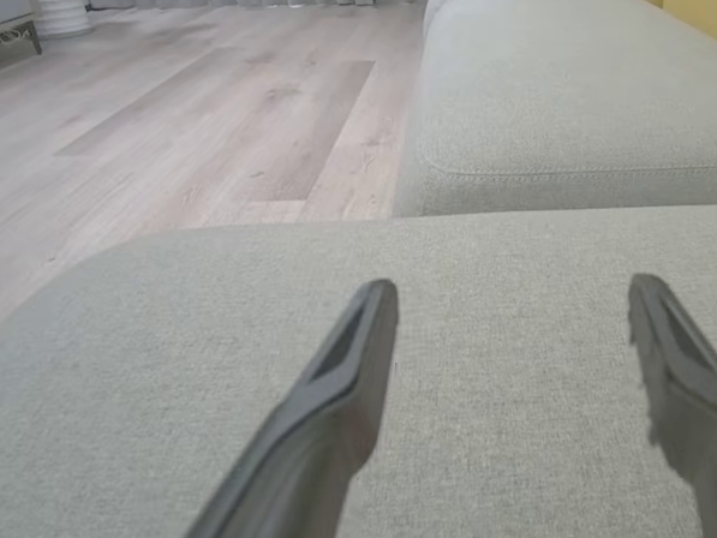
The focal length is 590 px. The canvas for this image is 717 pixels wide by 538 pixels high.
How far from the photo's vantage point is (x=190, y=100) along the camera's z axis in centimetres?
206.5

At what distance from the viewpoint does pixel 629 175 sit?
550mm

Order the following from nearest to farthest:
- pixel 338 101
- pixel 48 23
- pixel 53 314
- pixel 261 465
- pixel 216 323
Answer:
pixel 261 465
pixel 216 323
pixel 53 314
pixel 338 101
pixel 48 23

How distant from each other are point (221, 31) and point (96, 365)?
3006 mm

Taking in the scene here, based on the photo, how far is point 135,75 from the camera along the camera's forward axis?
2.389 metres

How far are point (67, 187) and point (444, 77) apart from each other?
1.041m

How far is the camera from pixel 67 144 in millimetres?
1788

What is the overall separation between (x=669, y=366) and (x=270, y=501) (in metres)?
0.052

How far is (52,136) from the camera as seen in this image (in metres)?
1.869

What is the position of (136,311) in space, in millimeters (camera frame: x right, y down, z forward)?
(-127, 25, 389)

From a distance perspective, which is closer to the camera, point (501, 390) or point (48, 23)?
point (501, 390)

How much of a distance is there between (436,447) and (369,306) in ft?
0.554

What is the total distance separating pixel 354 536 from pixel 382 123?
1576 mm

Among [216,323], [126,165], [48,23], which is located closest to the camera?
[216,323]

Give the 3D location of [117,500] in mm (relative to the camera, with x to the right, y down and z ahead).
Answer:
(-94, 92, 266)

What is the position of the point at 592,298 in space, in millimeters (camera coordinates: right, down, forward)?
(130, 17, 311)

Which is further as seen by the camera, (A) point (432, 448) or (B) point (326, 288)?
(B) point (326, 288)

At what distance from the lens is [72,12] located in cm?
307.5

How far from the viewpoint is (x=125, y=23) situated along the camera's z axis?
3392 mm

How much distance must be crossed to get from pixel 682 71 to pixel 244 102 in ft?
5.015

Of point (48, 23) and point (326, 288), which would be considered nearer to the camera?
point (326, 288)

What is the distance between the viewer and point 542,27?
100.4cm

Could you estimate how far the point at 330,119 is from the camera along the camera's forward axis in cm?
178.3
